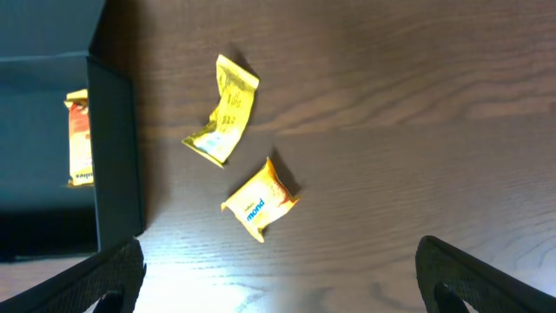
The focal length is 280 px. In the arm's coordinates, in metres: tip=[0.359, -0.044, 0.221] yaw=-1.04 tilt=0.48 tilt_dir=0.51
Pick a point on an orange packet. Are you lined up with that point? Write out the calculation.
Orange packet: pixel (260, 199)
Where the gripper would land: (274, 198)
Offset right in the image ≈ -0.015 m
Offset up in the image ≈ 0.000 m
Image right, in the arm's axes = (cos(yaw), sin(yaw)) = (cos(-1.04), sin(-1.04)) = (0.506, -0.862)
Image up, in the arm's axes = (-sin(yaw), cos(yaw)) = (0.862, 0.506)
Move = offset right × image right + offset up × image up = -0.015 × (0.506, -0.862) + 0.000 × (0.862, 0.506) = (-0.008, 0.013) m
New position = tip + move = (0.359, -0.044) + (-0.008, 0.013) = (0.351, -0.031) m
Length of the move = √((-0.008)² + 0.013²) = 0.015 m
Lined up (within 0.02 m)? 0.015 < 0.02, so yes
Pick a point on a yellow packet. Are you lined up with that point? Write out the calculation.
Yellow packet: pixel (224, 110)
Where the gripper would land: (274, 198)
Offset right in the image ≈ -0.053 m
Offset up in the image ≈ 0.092 m
Image right, in the arm's axes = (cos(yaw), sin(yaw)) = (cos(-1.04), sin(-1.04)) = (0.506, -0.862)
Image up, in the arm's axes = (-sin(yaw), cos(yaw)) = (0.862, 0.506)
Move = offset right × image right + offset up × image up = -0.053 × (0.506, -0.862) + 0.092 × (0.862, 0.506) = (0.052, 0.092) m
New position = tip + move = (0.359, -0.044) + (0.052, 0.092) = (0.411, 0.048) m
Length of the move = √(0.052² + 0.092²) = 0.106 m
Lined up (within 0.02 m)? 0.106 ≥ 0.02, so no
